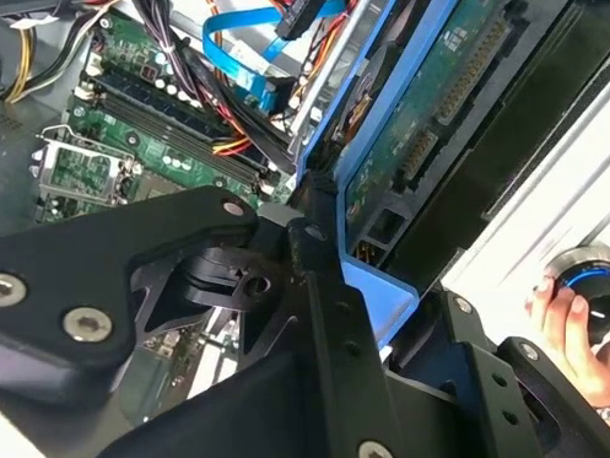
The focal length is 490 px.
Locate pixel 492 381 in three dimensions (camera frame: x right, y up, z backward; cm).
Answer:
(3.5, -2.8, -8.8)

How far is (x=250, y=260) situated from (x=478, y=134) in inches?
2.33

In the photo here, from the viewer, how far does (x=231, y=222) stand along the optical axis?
10.4cm

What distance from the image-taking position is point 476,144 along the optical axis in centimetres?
11.2

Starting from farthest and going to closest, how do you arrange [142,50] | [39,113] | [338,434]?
[39,113], [142,50], [338,434]

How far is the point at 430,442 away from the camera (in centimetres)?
7.6

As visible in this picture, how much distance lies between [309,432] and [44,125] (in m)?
0.38

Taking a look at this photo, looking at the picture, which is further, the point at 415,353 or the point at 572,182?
the point at 572,182

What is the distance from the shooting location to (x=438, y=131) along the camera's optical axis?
0.11m

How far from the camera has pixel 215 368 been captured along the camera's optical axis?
0.47 meters

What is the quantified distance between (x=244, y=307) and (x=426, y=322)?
4.5cm

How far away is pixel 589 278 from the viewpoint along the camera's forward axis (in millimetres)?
410

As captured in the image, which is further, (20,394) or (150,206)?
(150,206)

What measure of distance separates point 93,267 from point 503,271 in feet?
1.43

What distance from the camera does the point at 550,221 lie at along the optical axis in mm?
422

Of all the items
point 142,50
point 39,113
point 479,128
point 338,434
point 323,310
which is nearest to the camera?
point 338,434

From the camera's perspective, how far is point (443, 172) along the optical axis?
4.59 inches

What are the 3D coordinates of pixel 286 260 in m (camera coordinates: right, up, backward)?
(-0.004, -0.007, -0.110)

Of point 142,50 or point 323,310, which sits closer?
point 323,310

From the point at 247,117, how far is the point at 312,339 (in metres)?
0.25

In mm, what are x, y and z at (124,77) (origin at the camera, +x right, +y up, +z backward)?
(-130, 109, -361)

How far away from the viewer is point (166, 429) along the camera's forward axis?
0.200ft

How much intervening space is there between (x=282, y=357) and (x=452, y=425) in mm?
32
